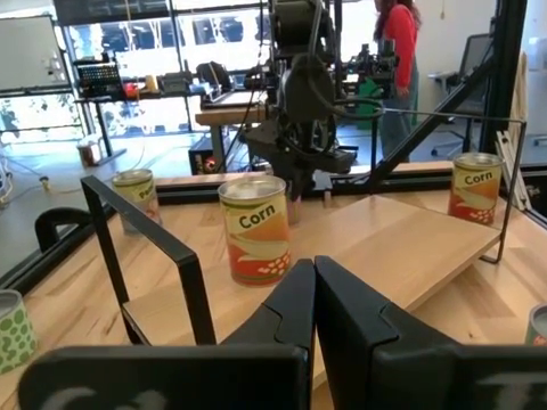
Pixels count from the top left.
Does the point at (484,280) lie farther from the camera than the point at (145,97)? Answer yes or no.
No
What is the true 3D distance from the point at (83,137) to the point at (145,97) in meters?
Approximately 1.02 m
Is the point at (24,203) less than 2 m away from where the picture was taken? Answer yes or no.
No
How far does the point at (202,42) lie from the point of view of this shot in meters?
Approximately 3.66 m
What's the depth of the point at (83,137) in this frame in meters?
Approximately 4.00 m
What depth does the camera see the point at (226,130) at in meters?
Approximately 2.03 m
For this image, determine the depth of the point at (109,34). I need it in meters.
Approximately 3.58 m
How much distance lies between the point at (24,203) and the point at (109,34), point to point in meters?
Approximately 1.77 m
